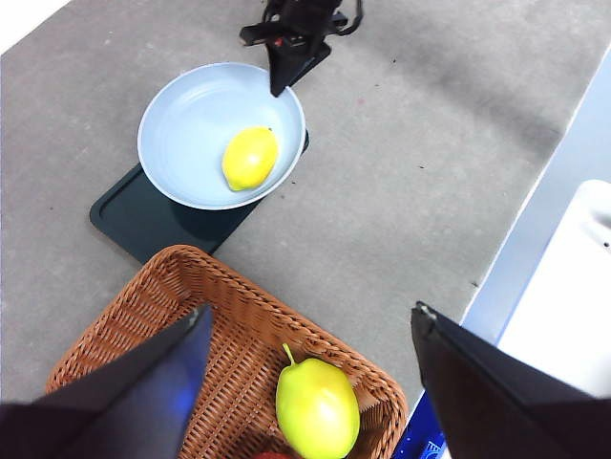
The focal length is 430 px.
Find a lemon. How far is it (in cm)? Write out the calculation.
Position in the image: (250, 158)
Opposite edges: (245, 129), (255, 187)
Size in the image = √((255 - 245)² + (187 - 129)²) = 59 px
True size ≈ 7.5 cm
Depth = focal length × true size / size in the image = 430 × 7.5 / 59 = 54.7 cm
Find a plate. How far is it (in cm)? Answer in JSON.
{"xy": [186, 115], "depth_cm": 60.6}
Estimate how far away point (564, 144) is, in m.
0.570
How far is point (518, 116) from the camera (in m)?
0.591
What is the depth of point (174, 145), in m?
0.590
